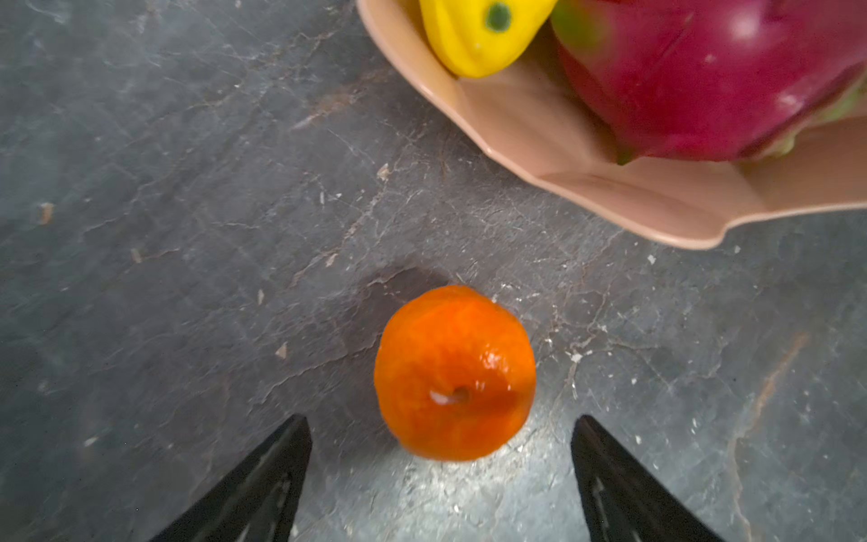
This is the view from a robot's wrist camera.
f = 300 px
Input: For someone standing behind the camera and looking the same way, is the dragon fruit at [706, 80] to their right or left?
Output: right
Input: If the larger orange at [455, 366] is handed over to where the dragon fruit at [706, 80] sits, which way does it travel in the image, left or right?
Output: right
